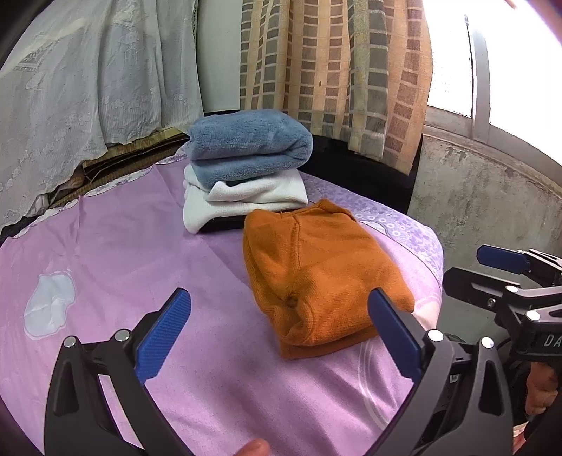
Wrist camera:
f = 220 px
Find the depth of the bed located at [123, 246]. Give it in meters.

About 0.297 m from the camera.

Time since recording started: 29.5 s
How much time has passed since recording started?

29.5 s

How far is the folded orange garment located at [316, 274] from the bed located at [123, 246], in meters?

0.320 m

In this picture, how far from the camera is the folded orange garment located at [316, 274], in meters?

I'd say 0.172 m.

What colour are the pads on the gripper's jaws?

Blue

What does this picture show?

Black gripper jaws with blue pads reach over a bed, where folded fabric items lie on a purple cover near a window and curtains.

